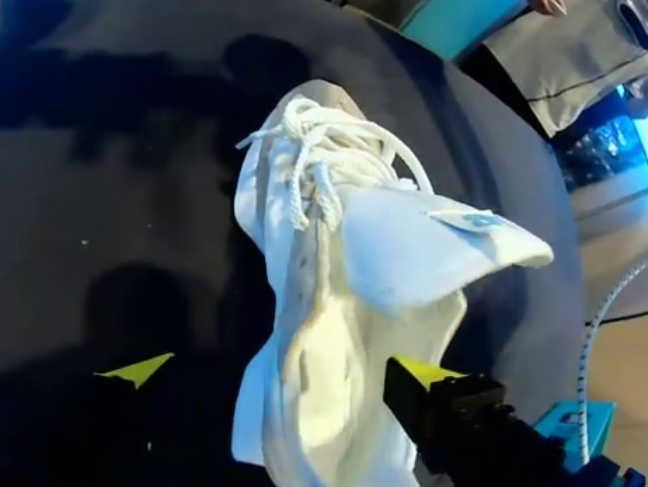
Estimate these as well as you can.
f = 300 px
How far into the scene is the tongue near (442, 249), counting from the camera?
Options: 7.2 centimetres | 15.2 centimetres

7.2 centimetres

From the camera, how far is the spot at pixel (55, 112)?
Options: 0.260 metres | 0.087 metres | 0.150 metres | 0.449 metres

0.150 metres

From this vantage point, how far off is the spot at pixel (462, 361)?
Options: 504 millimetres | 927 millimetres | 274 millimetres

274 millimetres

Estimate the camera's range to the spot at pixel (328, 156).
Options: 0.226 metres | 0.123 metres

0.123 metres

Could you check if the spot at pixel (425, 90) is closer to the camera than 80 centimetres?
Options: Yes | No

Yes

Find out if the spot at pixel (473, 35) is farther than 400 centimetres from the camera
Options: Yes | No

No

